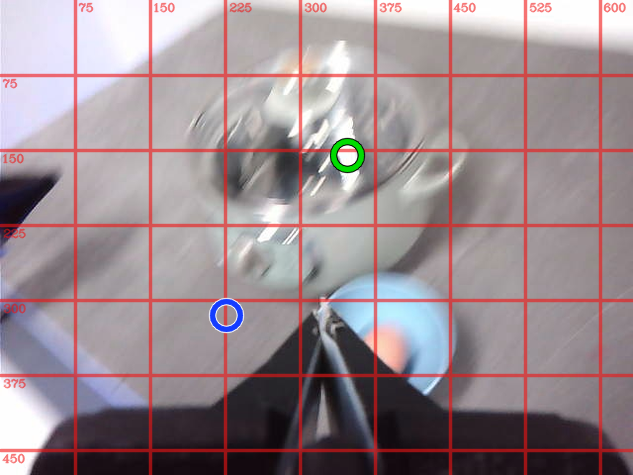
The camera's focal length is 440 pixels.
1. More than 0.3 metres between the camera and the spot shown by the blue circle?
Yep.
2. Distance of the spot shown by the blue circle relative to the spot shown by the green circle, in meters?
0.229 metres.
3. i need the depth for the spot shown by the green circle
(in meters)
0.526 metres.
